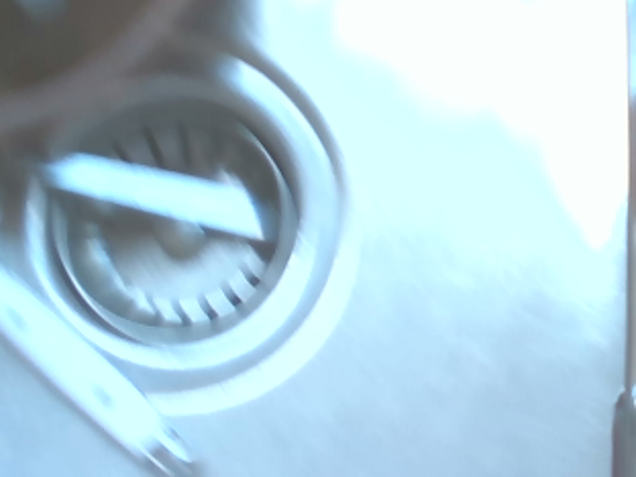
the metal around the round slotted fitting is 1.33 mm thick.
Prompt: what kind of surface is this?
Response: it's a shiny, pale metallic surface that looks like the bottom of a sink.

Prompt: Range to the spot at (51, 341)?
Response: approx. 38.6 cm

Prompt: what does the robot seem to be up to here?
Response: it looks like it's working in a sink, maybe handling something near the drain, though the exact task isn't clear.

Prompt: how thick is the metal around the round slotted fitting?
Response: 1.33 mm

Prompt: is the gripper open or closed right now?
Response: it's hard to tell, since the picture is too blurry to clearly make out both jaws.

